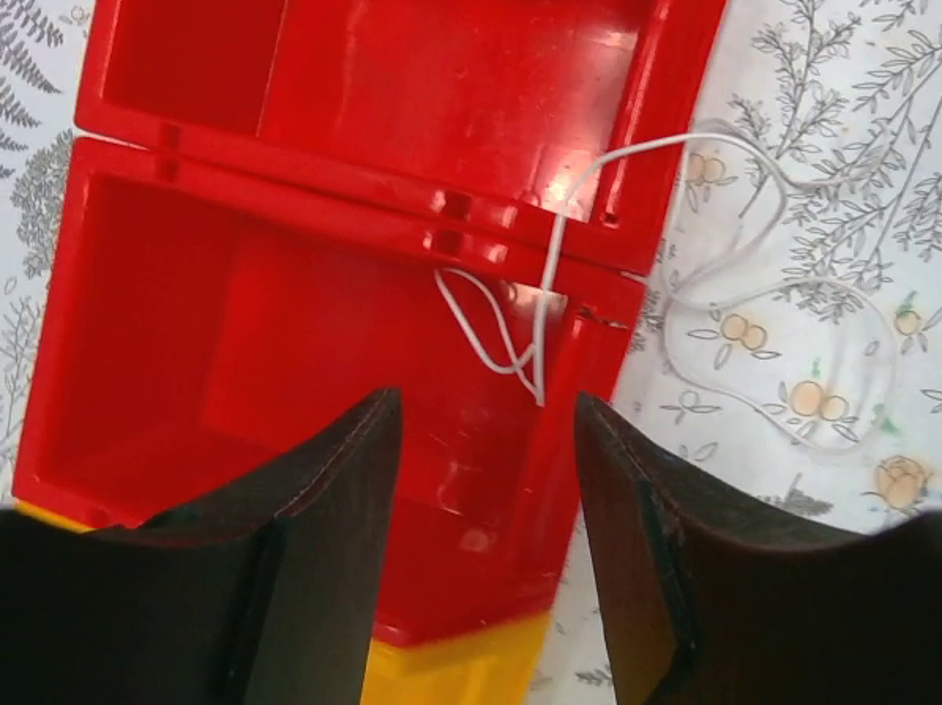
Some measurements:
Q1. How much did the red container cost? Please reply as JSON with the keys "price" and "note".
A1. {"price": null, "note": "The photo doesn't show what it cost, so I can't tell."}

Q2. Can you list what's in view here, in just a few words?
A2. Red containers, yellow edging, white cord, plant-patterned surface, black gripper fingers.

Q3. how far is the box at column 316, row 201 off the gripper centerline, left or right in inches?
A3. left by 1.9 inches

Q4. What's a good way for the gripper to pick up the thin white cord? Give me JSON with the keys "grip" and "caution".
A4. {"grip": "Close the fingers gently around a raised part of the cord and lift slowly", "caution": "Watch that the loops don't snag on the container's edge"}

